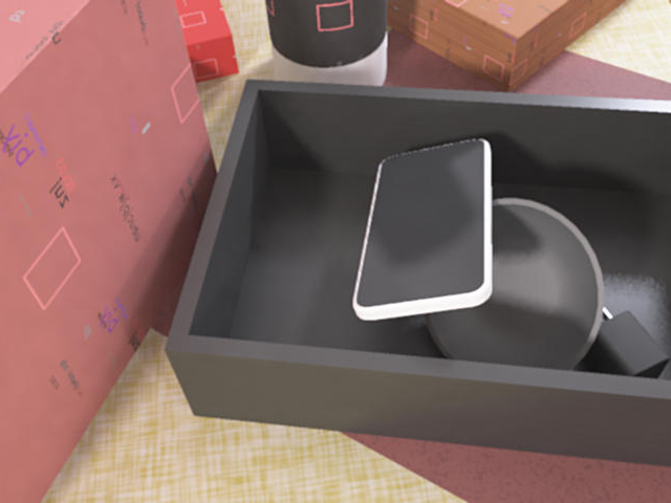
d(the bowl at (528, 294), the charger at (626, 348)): 5.9 cm.
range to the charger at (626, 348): 41.2 cm.
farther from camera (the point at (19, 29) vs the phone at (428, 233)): The phone at (428, 233).
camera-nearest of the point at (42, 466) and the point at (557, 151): The point at (42, 466).
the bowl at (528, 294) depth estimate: 43.7 cm.
